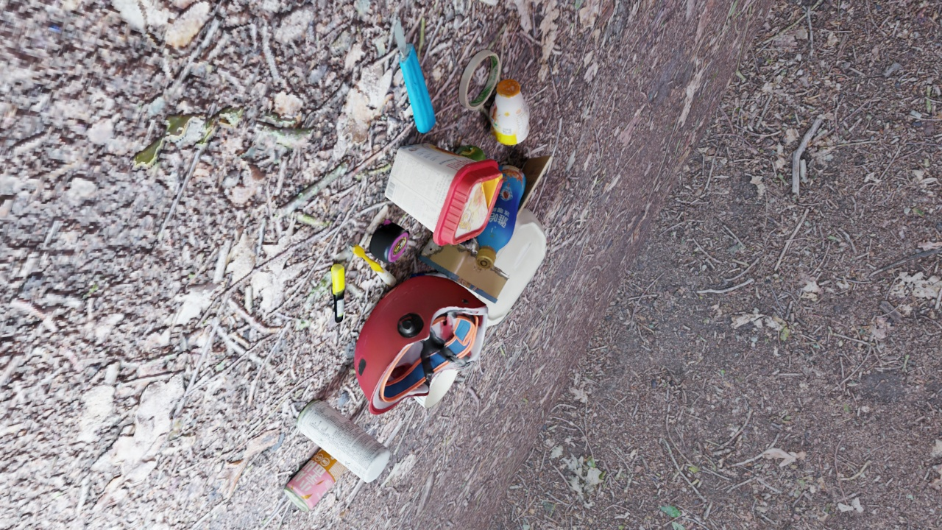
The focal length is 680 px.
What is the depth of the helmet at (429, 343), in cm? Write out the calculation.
Opposite edges: (424, 273), (424, 407)
Actual span ≈ 21.1 cm
Span in the image = 407 - 273 = 134 px
Depth = focal length * actual span / span in the image = 680 * 21.1 / 134 = 107.1 cm
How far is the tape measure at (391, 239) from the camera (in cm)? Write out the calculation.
Opposite edges: (397, 224), (379, 260)
Actual span ≈ 5.7 cm
Span in the image = sqrt((397 - 379)^2 + (260 - 224)^2) = 40 px
Depth = focal length * actual span / span in the image = 680 * 5.7 / 40 = 96.9 cm
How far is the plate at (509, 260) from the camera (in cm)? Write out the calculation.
Opposite edges: (544, 232), (488, 325)
Actual span ≈ 22.0 cm
Span in the image = sqrt((544 - 488)^2 + (325 - 232)^2) = 109 px
Depth = focal length * actual span / span in the image = 680 * 22.0 / 109 = 137.2 cm
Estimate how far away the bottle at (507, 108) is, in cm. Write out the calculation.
Opposite edges: (509, 79), (509, 145)
Actual span ≈ 10.3 cm
Span in the image = 145 - 79 = 66 px
Depth = focal length * actual span / span in the image = 680 * 10.3 / 66 = 106.1 cm
